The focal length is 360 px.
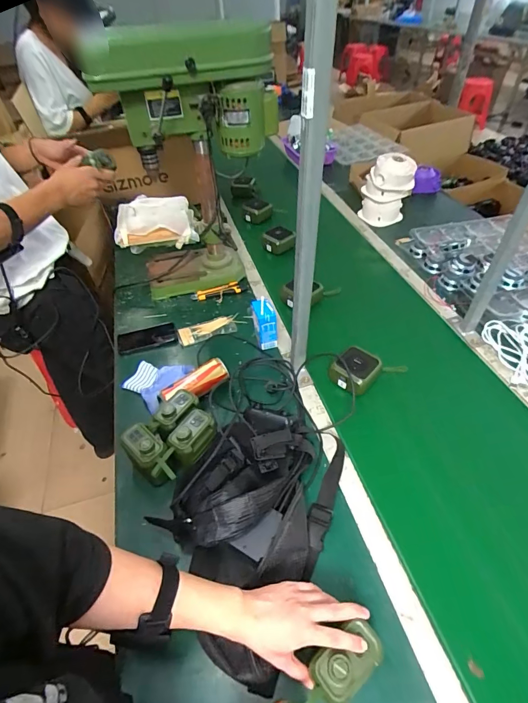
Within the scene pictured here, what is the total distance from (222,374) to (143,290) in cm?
46.9

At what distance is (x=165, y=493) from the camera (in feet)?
2.142

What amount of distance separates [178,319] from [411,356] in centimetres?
67.1

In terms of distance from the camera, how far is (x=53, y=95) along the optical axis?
1427 mm

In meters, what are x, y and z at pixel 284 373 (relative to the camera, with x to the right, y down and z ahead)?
(0.047, 0.051, 0.834)

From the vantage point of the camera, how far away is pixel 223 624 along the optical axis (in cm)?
42.9

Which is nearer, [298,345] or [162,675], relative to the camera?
[162,675]

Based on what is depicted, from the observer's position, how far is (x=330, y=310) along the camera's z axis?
1.041 meters

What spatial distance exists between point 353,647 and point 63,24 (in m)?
1.935

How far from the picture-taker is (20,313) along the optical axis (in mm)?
900

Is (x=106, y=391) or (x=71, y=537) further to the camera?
(x=106, y=391)

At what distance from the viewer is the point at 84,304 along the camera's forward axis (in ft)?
3.122

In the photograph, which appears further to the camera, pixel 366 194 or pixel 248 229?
pixel 248 229

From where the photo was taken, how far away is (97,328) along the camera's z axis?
3.225 feet

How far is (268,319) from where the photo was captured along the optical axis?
0.838 m

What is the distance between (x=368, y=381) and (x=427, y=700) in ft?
1.621

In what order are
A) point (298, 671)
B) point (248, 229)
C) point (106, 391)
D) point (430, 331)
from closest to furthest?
point (298, 671), point (430, 331), point (106, 391), point (248, 229)

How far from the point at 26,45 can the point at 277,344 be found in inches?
57.92

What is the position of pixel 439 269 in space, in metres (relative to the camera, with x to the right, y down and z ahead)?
(0.515, -0.241, 1.064)

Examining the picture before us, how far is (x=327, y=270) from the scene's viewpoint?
1123 mm

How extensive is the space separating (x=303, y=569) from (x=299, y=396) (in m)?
0.332

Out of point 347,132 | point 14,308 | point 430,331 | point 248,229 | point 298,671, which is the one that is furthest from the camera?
point 347,132

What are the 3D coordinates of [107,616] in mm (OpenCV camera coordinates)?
(-165, 280, 384)
